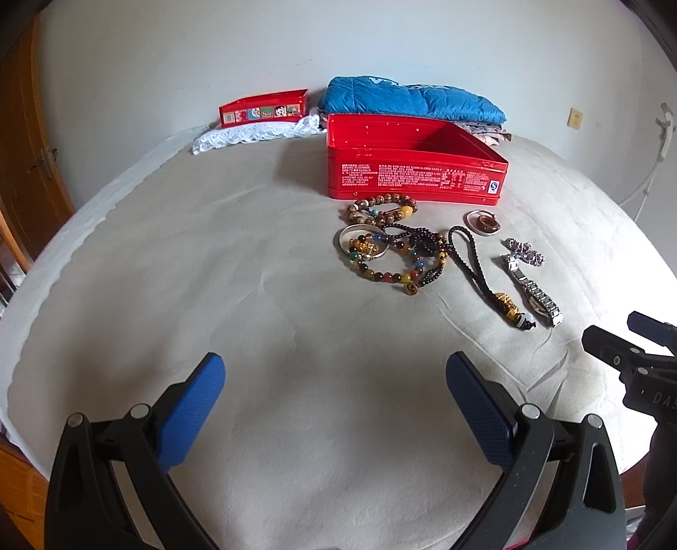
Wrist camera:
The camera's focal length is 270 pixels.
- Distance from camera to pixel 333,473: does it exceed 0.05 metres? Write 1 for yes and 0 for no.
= 1
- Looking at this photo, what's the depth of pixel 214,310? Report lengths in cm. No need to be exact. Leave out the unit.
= 21
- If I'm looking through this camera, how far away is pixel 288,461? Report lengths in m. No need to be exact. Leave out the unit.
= 0.13
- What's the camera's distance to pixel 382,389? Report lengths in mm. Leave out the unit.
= 161
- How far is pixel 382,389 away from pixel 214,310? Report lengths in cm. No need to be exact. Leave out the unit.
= 15
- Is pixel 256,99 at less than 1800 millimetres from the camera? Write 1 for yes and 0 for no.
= 1
